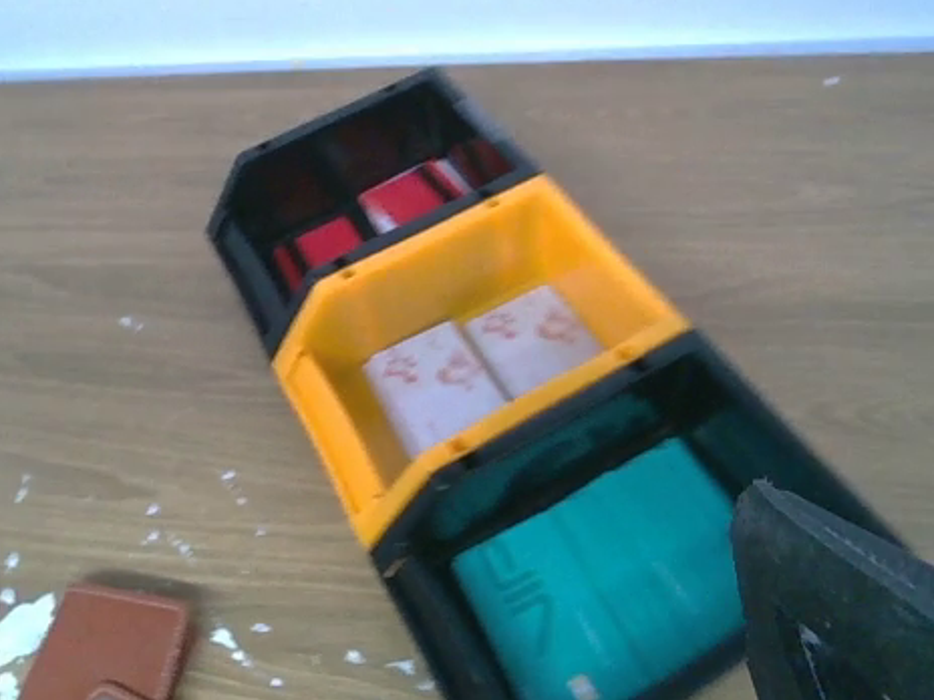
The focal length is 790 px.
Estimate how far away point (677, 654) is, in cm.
33.9
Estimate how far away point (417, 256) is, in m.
0.42
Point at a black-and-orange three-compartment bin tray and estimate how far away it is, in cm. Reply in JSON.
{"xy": [540, 449], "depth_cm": 35.2}
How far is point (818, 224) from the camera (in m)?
0.48
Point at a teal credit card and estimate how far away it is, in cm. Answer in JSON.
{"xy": [606, 590], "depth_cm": 36.0}
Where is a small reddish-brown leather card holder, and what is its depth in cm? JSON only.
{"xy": [109, 660], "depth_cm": 37.8}
